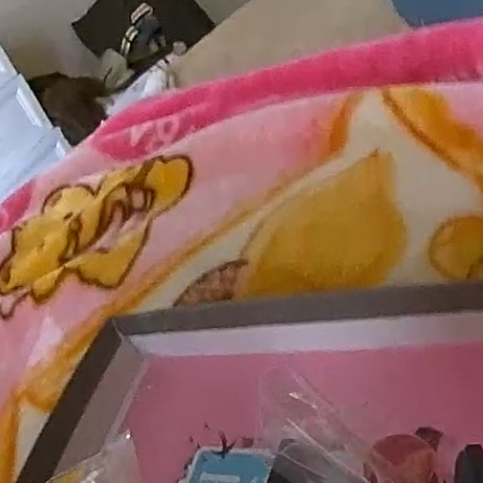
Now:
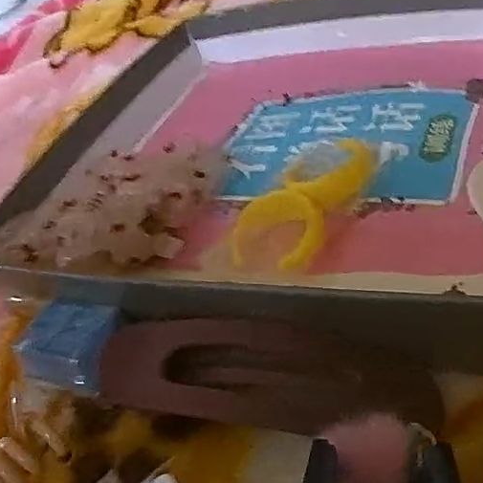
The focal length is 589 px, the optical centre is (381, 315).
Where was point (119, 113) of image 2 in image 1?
[61, 454]
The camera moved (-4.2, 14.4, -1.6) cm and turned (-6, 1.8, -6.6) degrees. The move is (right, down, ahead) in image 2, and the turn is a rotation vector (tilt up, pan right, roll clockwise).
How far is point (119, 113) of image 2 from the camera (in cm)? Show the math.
In image 1: (61, 454)
Lens distortion: too large to triangulate
Estimated depth ≈ 30.5 cm
